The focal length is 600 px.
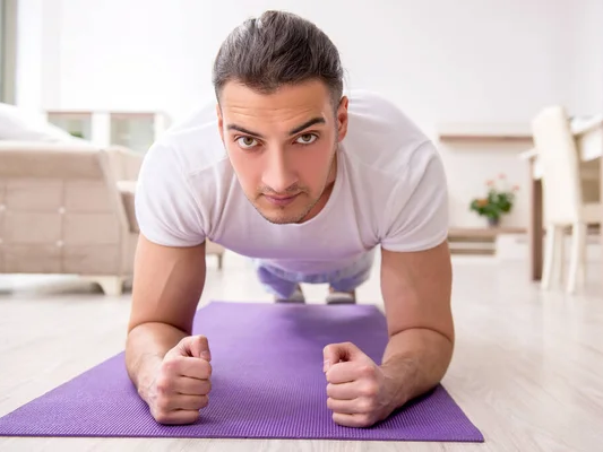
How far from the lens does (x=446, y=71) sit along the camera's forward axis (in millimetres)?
7071

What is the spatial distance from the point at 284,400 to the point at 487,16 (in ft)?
22.9

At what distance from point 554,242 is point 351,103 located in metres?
2.53

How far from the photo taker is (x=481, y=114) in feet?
23.1

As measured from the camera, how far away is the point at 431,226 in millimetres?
1180

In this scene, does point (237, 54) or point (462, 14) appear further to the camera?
point (462, 14)

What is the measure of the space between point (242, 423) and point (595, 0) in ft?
24.0

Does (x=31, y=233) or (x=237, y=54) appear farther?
(x=31, y=233)

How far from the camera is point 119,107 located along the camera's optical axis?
7140mm

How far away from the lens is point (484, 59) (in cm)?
706

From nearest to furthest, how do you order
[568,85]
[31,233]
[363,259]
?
1. [363,259]
2. [31,233]
3. [568,85]

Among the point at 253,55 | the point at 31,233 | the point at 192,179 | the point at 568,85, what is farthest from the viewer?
the point at 568,85

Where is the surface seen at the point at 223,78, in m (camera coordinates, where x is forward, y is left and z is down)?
(0.99, 0.13, -0.24)

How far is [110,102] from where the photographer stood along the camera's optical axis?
713cm

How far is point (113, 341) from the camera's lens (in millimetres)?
1719

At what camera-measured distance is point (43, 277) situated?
12.7 feet

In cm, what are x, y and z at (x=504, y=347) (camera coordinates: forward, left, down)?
(168, -57, 34)

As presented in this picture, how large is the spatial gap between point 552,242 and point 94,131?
16.9 ft

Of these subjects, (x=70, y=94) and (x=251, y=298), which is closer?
(x=251, y=298)

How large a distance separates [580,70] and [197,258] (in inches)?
275

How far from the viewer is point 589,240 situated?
6318 mm

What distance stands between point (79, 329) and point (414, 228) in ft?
4.04

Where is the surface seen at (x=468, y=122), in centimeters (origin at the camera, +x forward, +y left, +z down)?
(701, -197, -122)
